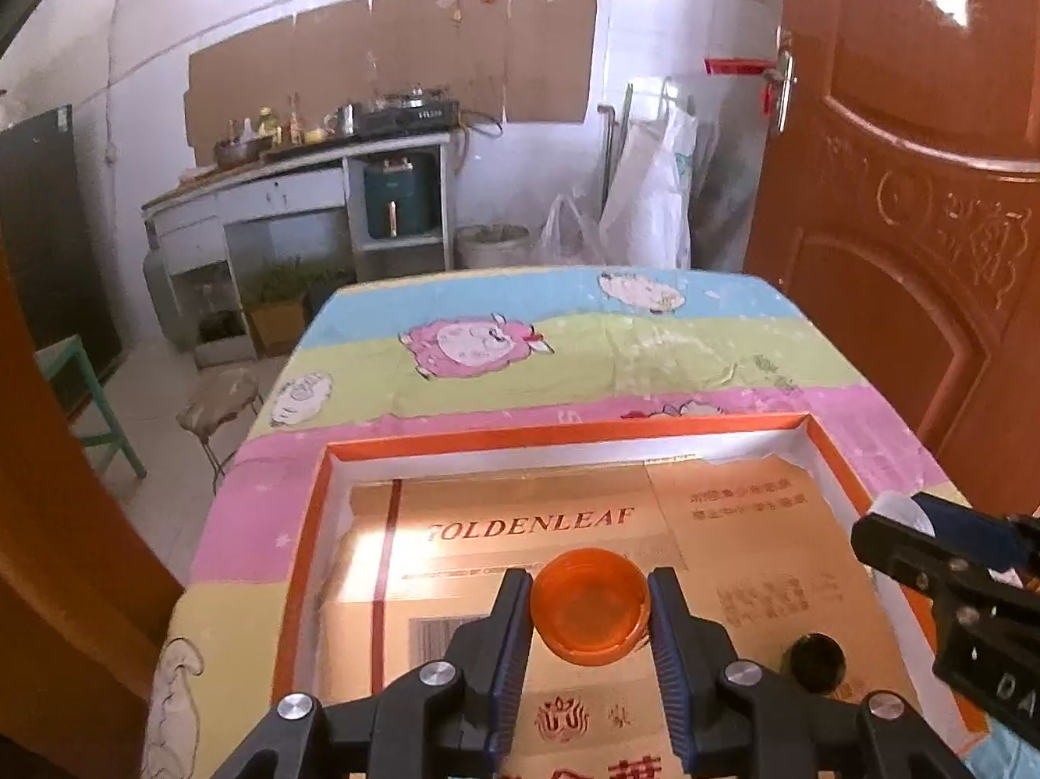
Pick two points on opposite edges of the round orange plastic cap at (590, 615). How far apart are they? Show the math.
Actual span ≈ 3.1 cm
Edge pixels: (590, 547), (590, 667)
Span in pixels = 667 − 547 = 120 px
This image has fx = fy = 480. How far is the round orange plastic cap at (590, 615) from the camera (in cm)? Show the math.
Distance = focal length × actual span / span in pixels = 480 × 3.1 / 120 = 12.4 cm
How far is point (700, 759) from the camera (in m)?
0.065
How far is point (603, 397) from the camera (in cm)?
34.4
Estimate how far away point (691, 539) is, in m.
0.244
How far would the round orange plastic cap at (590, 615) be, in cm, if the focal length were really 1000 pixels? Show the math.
Distance = focal length × actual span / span in pixels = 1000 × 3.1 / 120 = 25.8 cm
